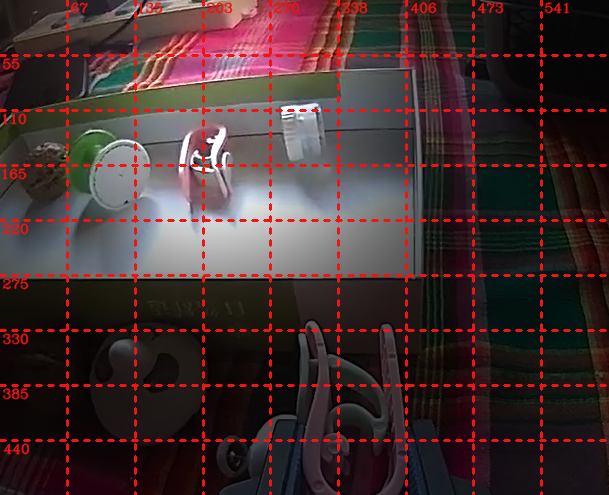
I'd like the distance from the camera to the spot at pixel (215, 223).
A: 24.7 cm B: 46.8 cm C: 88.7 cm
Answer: A
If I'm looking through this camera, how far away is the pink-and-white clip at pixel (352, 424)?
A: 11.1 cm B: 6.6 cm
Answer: A
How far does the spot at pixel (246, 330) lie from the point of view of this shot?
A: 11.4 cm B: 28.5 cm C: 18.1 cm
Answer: C
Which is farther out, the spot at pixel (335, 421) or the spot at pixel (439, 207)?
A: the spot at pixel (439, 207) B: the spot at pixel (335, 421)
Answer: A
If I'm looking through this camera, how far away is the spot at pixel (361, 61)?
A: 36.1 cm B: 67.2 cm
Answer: A
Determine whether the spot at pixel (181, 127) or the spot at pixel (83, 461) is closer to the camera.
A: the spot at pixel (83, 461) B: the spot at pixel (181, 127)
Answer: A
